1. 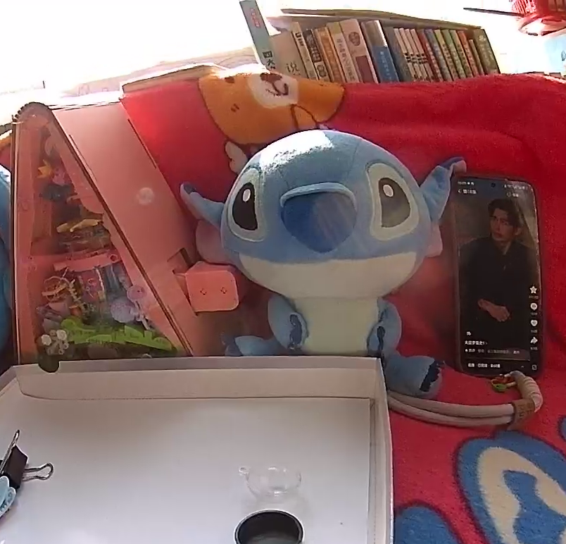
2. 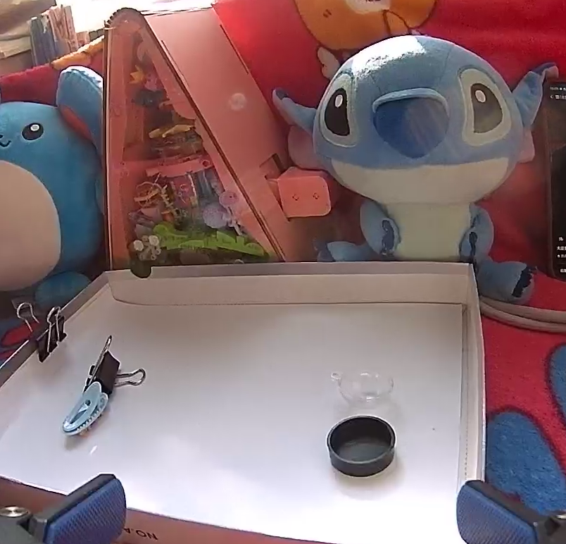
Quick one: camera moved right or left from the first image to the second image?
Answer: left
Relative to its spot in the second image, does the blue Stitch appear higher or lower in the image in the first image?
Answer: lower
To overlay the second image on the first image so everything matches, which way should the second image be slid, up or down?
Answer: down
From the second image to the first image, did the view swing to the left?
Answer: no
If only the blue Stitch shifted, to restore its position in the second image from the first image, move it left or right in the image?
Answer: right
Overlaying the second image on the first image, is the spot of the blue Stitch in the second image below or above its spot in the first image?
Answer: above
